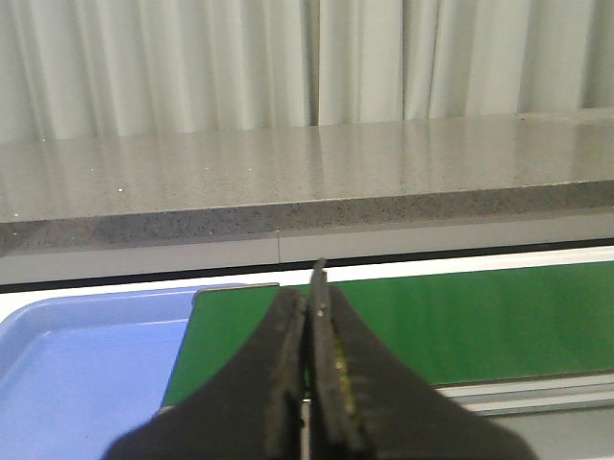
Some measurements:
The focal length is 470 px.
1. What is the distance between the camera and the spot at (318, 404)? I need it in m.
Around 0.077 m.
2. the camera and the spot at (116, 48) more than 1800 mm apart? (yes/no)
no
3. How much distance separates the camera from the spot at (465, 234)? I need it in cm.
It's 62.3 cm away.
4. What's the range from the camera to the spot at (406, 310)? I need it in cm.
Somewhere near 39.6 cm.
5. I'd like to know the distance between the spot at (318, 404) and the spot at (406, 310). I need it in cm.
About 33.2 cm, straight-line.
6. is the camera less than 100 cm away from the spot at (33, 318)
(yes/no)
yes
